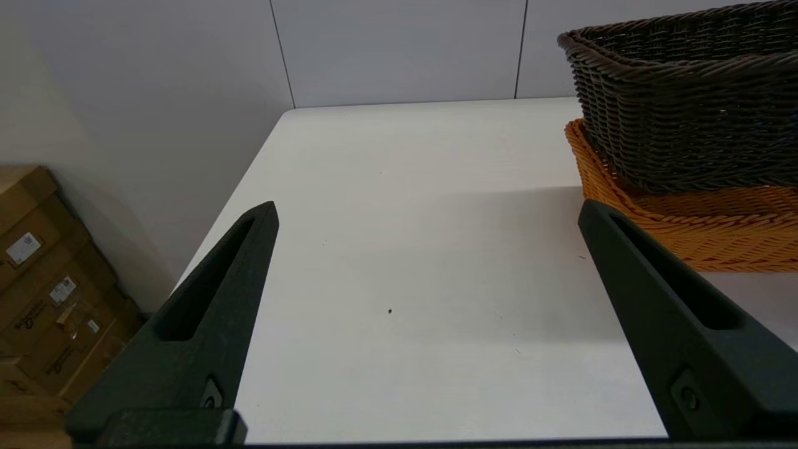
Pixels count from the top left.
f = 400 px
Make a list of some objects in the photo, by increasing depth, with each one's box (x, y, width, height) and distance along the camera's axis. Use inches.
dark brown wicker basket: [558, 1, 240, 192]; 11.0 in
orange wicker basket: [565, 119, 233, 153]; 11.9 in
brown cardboard box: [0, 166, 57, 69]; 32.8 in
brown cardboard box: [0, 195, 78, 96]; 34.0 in
brown cardboard box: [0, 244, 115, 113]; 34.8 in
brown cardboard box: [0, 301, 114, 94]; 37.7 in
brown cardboard box: [0, 396, 69, 31]; 38.0 in
brown cardboard box: [59, 319, 73, 84]; 45.0 in

